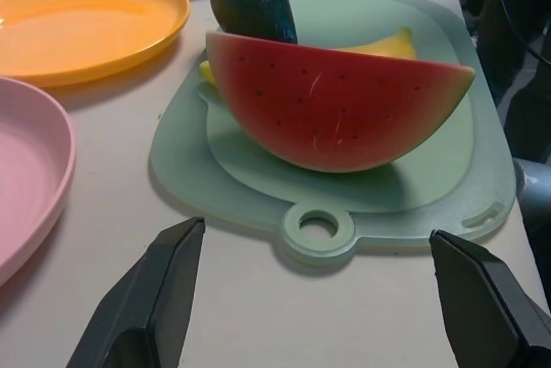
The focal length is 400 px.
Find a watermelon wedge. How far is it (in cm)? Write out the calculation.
Pixel: (330, 110)
Opposite edges: (222, 94), (440, 125)
Apparent size = sqrt((440 - 222)^2 + (125 - 94)^2) = 220 px
Physical size ≈ 11.7 cm
Depth = focal length * physical size / apparent size = 400 * 11.7 / 220 = 21.3 cm
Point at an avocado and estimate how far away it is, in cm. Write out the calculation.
Pixel: (250, 5)
Opposite edges: (212, 7), (290, 7)
Apparent size = 290 - 212 = 78 px
Physical size ≈ 5.7 cm
Depth = focal length * physical size / apparent size = 400 * 5.7 / 78 = 29.2 cm
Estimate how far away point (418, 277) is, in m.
0.192
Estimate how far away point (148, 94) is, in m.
0.296
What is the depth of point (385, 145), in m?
0.203
